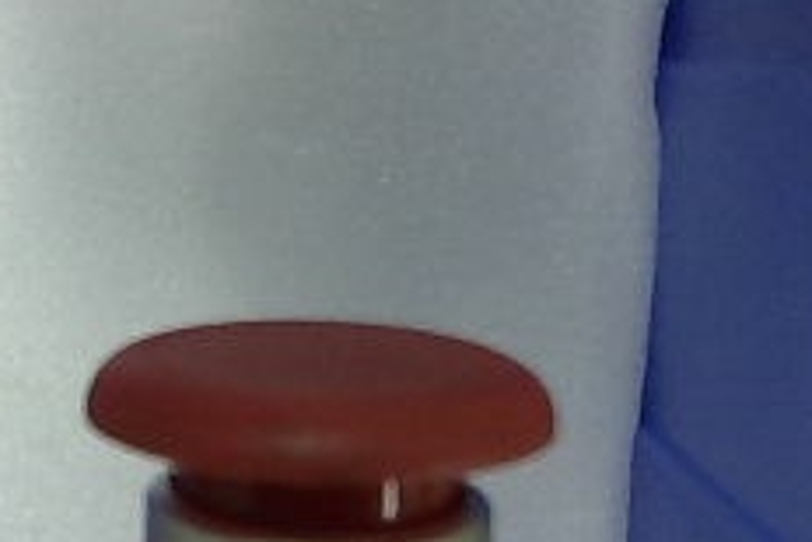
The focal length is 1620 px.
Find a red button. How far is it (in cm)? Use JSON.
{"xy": [295, 421], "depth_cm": 14.3}
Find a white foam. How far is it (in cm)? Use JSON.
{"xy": [176, 19], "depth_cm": 30.9}
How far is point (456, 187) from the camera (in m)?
0.31
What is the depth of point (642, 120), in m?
0.31
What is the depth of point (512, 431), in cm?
14.9
